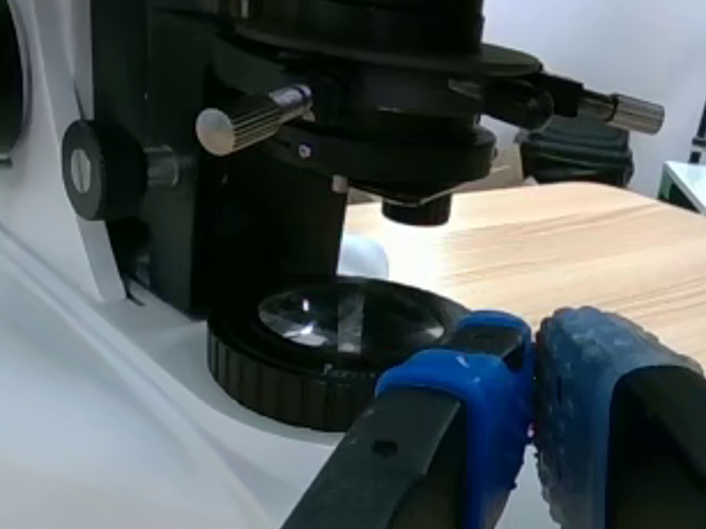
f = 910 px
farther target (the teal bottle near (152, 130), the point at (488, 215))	Teal bottle not visible.
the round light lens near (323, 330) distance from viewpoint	19.8 centimetres.
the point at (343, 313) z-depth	20.8 centimetres.
